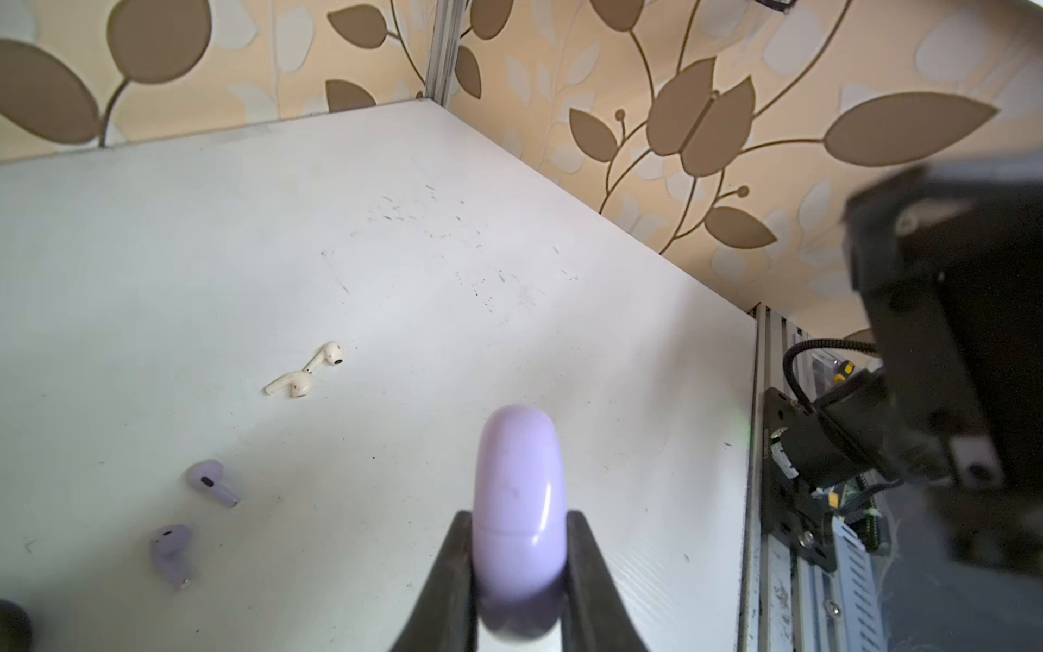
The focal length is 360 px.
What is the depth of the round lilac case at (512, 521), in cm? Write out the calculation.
Actual span: about 1.9 cm
Endpoints: (472, 521), (565, 521)
Span in pixels = 565 - 472 = 93 px
Distance from the camera = focal length * actual span / span in pixels = 360 * 1.9 / 93 = 7.4 cm
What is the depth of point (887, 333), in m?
0.135
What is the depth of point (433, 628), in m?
0.061
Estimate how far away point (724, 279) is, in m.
0.652
